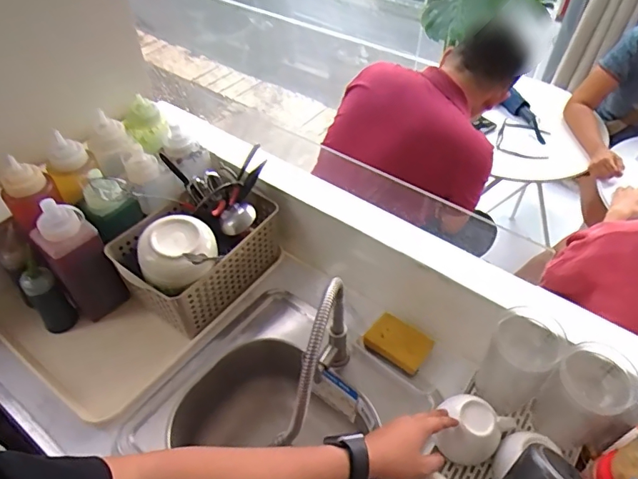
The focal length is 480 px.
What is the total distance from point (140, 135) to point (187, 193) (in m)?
0.15

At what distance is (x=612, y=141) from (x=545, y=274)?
62.8 cm

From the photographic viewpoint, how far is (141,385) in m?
0.76

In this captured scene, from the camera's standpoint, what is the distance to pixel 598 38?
5.795ft

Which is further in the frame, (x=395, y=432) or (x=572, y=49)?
(x=572, y=49)

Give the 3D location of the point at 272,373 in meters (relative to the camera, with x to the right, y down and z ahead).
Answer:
(-0.083, 0.240, 0.867)

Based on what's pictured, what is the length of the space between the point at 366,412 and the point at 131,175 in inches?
21.59

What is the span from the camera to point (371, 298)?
90.2 cm

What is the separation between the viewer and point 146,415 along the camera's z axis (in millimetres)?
739

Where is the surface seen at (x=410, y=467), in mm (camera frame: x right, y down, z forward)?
(105, 263, 556)

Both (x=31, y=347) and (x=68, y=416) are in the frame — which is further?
(x=31, y=347)

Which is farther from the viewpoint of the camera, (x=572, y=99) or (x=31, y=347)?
(x=572, y=99)

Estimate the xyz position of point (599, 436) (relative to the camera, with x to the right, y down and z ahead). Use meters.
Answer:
(0.371, 0.261, 0.638)

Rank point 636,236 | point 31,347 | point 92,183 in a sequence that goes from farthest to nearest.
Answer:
point 636,236
point 31,347
point 92,183

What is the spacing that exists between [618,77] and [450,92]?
0.68 m

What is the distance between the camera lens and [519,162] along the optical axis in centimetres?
140.2

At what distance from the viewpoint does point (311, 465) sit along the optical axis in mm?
509

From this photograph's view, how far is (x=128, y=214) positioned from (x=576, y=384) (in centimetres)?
69.9

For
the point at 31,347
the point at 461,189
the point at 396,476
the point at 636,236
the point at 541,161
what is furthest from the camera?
the point at 541,161

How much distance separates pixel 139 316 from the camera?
0.85 meters

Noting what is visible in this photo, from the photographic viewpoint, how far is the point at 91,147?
2.634 feet

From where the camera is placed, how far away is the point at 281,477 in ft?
1.60

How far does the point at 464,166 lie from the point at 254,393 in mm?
666
